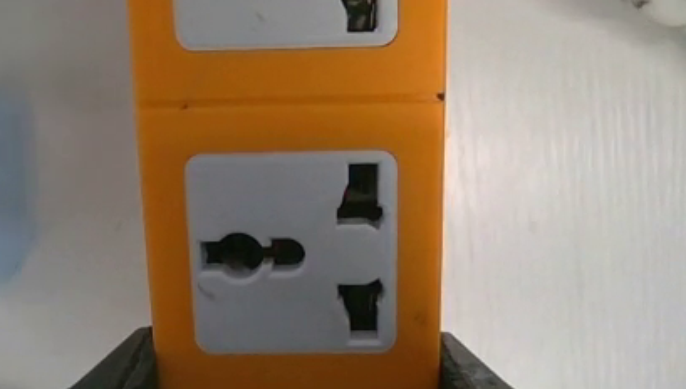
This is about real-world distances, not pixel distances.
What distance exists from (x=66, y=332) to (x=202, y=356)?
9.5cm

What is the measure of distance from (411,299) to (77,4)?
123mm

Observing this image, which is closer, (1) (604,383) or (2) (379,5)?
(2) (379,5)

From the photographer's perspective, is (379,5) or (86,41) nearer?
(379,5)

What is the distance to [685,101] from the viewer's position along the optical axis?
21.3 centimetres

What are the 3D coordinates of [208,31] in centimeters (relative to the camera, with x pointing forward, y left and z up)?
(10.9, 2.0, 2.4)

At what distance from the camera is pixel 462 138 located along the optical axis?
0.20 m

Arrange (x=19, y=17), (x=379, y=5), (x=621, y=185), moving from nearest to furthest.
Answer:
(x=379, y=5), (x=19, y=17), (x=621, y=185)

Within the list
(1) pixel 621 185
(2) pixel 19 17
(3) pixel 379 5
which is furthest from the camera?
(1) pixel 621 185

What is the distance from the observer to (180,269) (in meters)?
0.12

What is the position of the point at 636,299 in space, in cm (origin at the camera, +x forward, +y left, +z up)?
(22.0, -8.8, -3.2)

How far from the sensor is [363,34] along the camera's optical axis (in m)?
0.11

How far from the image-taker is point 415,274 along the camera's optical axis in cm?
11.6

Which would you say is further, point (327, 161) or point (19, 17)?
point (19, 17)

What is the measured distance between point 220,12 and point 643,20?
0.14m

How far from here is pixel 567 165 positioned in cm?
21.1

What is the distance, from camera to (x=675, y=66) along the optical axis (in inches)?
8.31

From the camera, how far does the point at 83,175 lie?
7.53 inches

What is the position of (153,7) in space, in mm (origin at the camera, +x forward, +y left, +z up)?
(108, 28, 27)

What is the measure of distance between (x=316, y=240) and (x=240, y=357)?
2.4cm

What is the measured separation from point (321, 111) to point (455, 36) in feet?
0.33

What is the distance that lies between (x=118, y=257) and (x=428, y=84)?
0.386ft

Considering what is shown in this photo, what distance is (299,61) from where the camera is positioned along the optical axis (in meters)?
0.11
